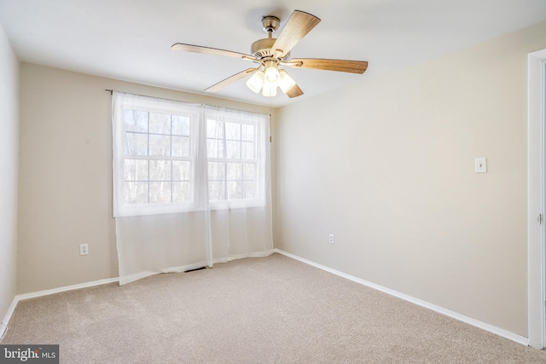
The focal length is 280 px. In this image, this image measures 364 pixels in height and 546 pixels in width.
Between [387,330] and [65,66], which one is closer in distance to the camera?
[387,330]

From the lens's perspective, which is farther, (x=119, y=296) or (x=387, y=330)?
(x=119, y=296)

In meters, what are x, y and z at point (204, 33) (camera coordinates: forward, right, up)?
(2.21, -0.53, 1.16)

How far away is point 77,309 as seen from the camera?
2.60m

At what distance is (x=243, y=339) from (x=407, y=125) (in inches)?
97.0

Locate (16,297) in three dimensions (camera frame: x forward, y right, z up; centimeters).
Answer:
(273, -246, -111)

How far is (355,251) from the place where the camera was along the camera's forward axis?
339cm

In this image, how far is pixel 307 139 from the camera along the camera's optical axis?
405cm

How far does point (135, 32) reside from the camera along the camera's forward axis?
7.22 feet

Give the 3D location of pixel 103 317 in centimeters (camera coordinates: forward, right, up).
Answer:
(247, -147, -118)

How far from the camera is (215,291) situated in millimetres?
3062

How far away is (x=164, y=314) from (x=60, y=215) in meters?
1.58

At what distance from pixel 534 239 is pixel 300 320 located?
1872mm

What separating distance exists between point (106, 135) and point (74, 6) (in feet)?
5.33

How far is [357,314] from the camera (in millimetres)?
2553

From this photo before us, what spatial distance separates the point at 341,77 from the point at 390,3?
52.5 inches

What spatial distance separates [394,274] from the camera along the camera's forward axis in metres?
2.98

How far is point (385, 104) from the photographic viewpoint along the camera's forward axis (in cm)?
306

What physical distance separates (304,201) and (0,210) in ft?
10.5

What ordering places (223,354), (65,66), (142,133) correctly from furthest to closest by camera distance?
(142,133)
(65,66)
(223,354)

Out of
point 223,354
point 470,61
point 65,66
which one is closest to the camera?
point 223,354

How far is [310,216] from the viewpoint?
402cm

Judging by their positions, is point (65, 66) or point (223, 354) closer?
point (223, 354)
